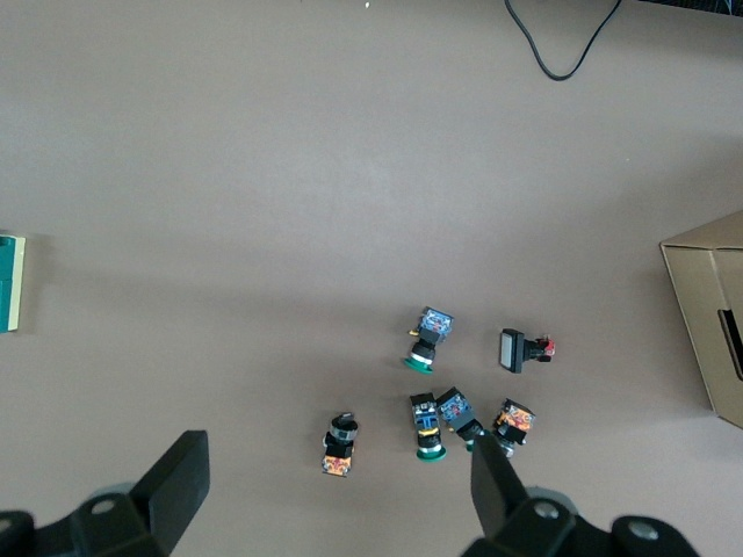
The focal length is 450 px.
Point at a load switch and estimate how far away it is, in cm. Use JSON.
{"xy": [11, 284], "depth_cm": 55.4}
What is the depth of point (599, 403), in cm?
59.4
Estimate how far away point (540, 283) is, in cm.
57.7
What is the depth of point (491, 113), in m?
0.555
